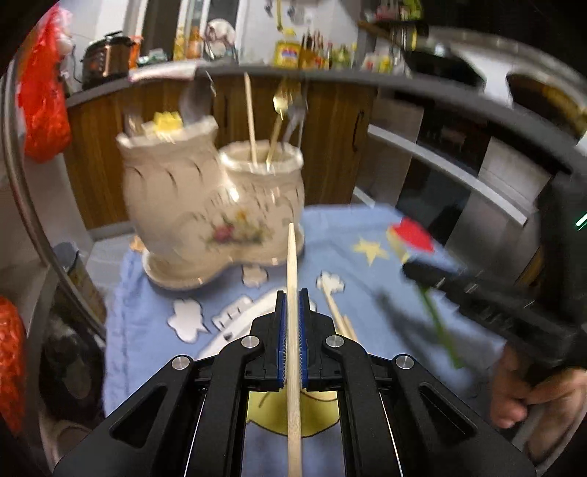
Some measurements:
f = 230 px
From where this photo was taken, how far away is the wooden chopstick at pixel 292,264? No need to be exact.
6 in
How far apart, point to point, are point 242,195 and point 361,197? No need to be exact.
22 in
closer one? the cream ceramic double holder at pixel 206,217 / the blue cloth at pixel 352,228
the cream ceramic double holder
Which is at less depth: point 409,211 or point 403,86?
point 403,86
Estimate the camera's range to point 242,195. No need to be exact.
7 in
How far off is point 361,197 from whoever took this picture? No need to be exact.
26 in
Which is at a greater distance from the camera, point 408,167 or point 240,327?
point 408,167
Depth reading at point 482,290? No need to be exact.
4 in
